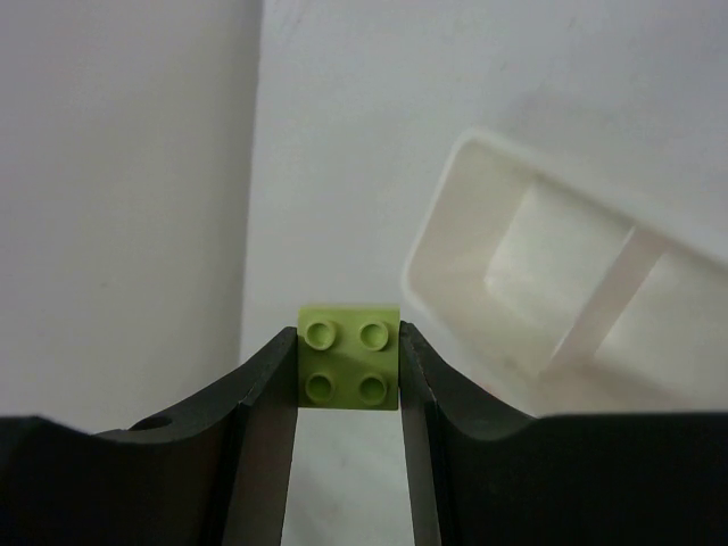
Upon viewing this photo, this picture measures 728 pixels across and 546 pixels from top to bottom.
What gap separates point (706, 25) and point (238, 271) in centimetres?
60.0

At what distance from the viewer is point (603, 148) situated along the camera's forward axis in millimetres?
224

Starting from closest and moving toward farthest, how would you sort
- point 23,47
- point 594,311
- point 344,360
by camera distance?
point 344,360
point 594,311
point 23,47

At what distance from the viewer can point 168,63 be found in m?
0.61

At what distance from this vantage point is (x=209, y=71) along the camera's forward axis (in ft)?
2.09

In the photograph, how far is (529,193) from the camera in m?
0.25

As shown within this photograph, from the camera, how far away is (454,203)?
0.24 meters

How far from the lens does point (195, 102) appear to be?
2.076ft

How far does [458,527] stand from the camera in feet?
0.20

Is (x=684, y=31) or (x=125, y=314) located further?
(x=125, y=314)

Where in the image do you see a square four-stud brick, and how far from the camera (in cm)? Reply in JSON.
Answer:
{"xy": [348, 373], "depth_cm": 14.2}

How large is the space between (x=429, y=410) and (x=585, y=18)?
0.24 meters

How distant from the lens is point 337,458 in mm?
425

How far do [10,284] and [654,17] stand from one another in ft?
2.20

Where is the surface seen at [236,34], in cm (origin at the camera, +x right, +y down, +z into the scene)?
(-19.0, -35.3, 65.2)

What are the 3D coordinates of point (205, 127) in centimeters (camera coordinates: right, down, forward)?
(-23.2, -21.4, 64.5)

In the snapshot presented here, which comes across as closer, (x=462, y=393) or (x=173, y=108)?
(x=462, y=393)

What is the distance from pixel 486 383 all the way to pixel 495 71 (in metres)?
0.20
